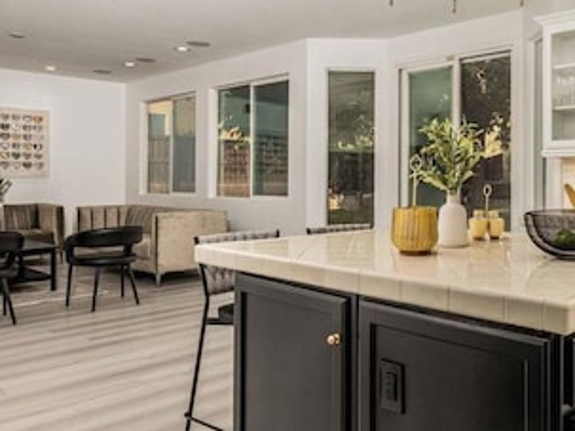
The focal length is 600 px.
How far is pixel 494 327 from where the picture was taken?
127 cm

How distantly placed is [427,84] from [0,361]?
443 cm

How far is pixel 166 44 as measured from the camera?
723 cm

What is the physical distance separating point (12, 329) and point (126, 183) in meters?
5.13

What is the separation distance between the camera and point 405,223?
1.85 m

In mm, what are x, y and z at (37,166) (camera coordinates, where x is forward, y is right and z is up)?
(9460, -3438, 701)

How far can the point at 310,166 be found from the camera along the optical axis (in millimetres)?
6626

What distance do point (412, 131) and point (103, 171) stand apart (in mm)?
5517

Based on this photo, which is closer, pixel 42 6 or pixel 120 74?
pixel 42 6

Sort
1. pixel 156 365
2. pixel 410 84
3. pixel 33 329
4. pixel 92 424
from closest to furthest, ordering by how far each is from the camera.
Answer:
pixel 92 424 → pixel 156 365 → pixel 33 329 → pixel 410 84

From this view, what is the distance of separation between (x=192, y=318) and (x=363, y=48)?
3.36 metres

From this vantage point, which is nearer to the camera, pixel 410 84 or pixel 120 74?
pixel 410 84

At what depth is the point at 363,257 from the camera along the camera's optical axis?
1.85m

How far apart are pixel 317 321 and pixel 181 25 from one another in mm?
5201

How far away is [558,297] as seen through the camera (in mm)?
1150

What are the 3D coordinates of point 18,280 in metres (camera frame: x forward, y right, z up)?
(6.24, -2.43, -0.60)

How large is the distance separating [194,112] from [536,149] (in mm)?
5202

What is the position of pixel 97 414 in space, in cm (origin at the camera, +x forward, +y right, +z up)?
(325, -91, -100)

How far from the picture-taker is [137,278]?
7780 mm

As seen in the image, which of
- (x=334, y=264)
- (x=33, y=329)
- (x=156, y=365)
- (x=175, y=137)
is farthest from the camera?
(x=175, y=137)

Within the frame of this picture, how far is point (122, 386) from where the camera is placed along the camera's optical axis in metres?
3.67

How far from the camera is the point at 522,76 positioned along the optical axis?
4963 mm

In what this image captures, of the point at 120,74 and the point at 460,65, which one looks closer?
the point at 460,65
